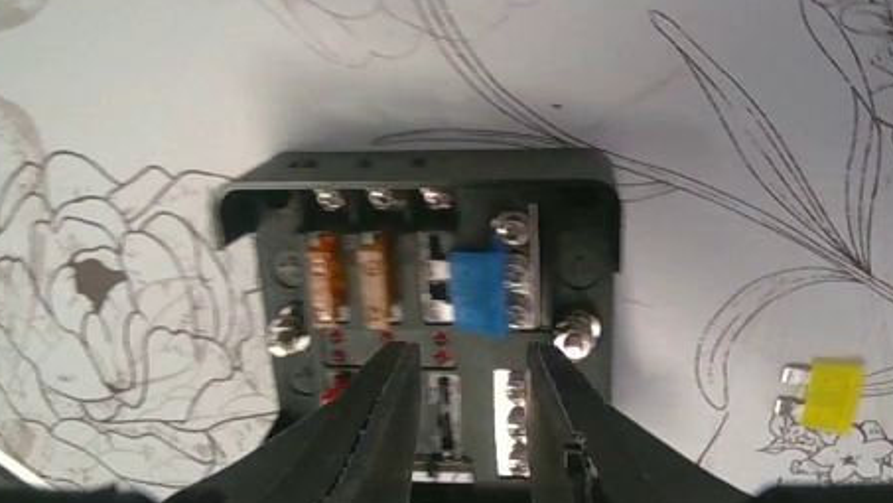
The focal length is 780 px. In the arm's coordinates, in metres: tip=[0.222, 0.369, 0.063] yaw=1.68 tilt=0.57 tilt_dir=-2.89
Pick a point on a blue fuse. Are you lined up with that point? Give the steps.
Blue fuse: pixel (480, 296)
Where the gripper would land: (467, 314)
Error right in the picture ≈ 0.003 m
Error up in the picture ≈ 0.005 m
Picture right, in the arm's axes = (cos(yaw), sin(yaw)) = (cos(1.68), sin(1.68)) = (-0.109, 0.994)
Picture up, in the arm's axes = (-sin(yaw), cos(yaw)) = (-0.994, -0.109)
Move = error right × picture right + error up × picture up = 0.003 × (-0.109, 0.994) + 0.005 × (-0.994, -0.109) = (-0.005, 0.002) m
Target = tip + move = (0.222, 0.369) + (-0.005, 0.002) = (0.217, 0.371) m
Distance to move = √((-0.005)² + 0.002²) = 0.005 m
Lined up (within 0.02 m)? 0.005 < 0.02, so yes
